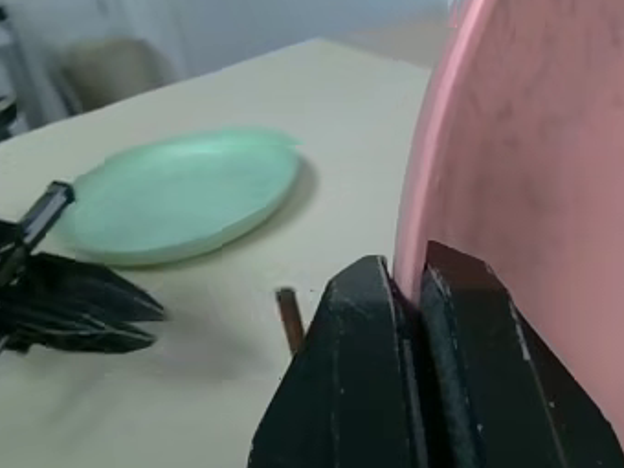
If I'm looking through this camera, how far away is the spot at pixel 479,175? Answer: 10.4 centimetres.
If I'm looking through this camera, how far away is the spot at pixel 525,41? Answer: 10.2 centimetres.
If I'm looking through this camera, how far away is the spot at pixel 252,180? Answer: 58.8 centimetres.
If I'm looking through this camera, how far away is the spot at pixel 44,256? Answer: 36.8 centimetres.
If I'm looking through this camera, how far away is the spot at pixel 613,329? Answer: 12.5 centimetres.
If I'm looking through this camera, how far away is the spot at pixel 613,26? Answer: 11.0 centimetres.
